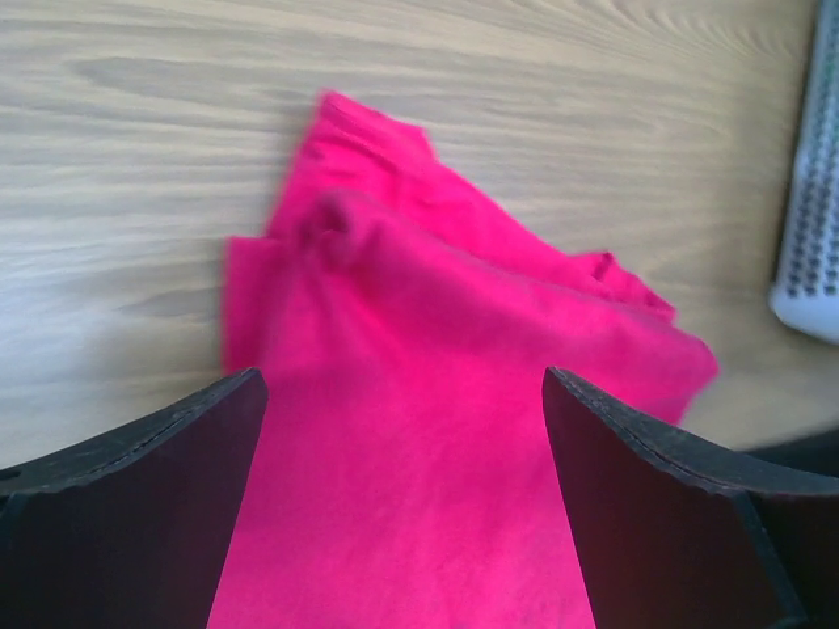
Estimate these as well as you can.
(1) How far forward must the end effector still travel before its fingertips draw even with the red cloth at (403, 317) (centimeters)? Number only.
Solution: 7.2
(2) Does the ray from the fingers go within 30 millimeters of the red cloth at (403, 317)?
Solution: nope
